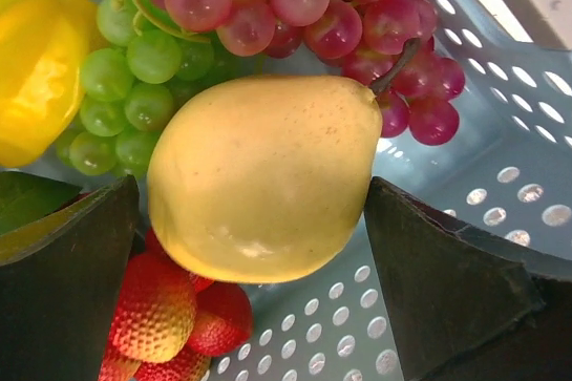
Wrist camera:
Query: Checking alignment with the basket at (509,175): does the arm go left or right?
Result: right
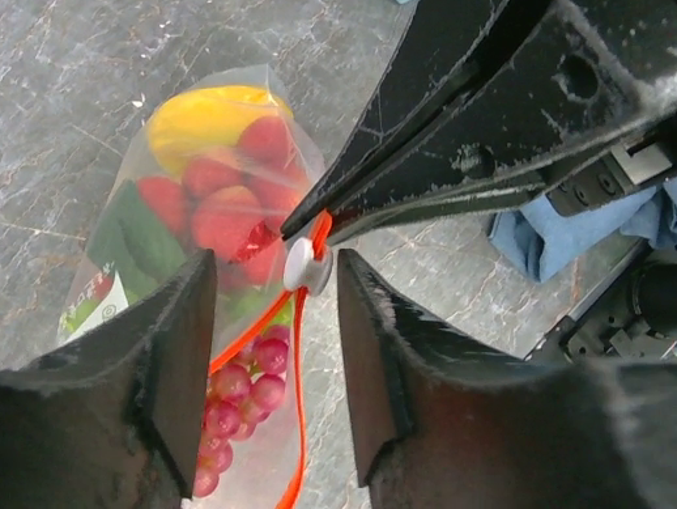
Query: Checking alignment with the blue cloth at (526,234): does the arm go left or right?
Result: right
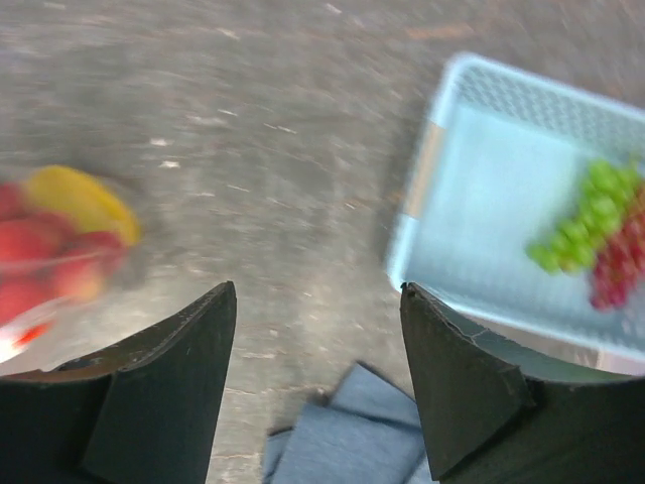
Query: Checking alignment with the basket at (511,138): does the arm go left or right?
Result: right
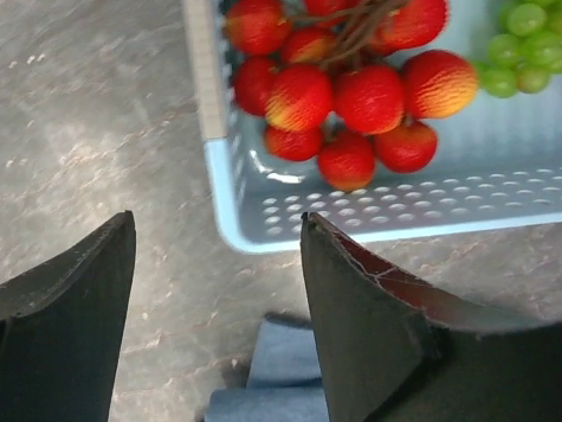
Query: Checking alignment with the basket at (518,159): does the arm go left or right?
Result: right
